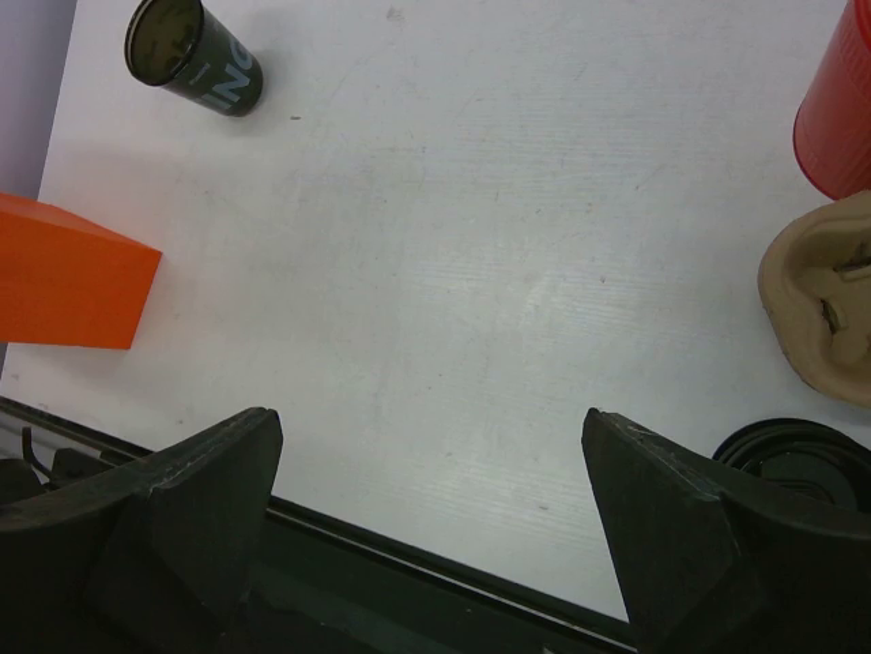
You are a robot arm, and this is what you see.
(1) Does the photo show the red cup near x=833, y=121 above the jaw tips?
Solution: Yes.
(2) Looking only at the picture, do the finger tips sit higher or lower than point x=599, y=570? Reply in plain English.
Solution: The finger tips are higher in the picture.
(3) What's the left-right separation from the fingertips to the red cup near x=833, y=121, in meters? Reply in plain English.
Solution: Should be 0.210 metres to the right.
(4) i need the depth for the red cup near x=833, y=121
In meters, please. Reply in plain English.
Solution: Somewhere near 0.273 metres.
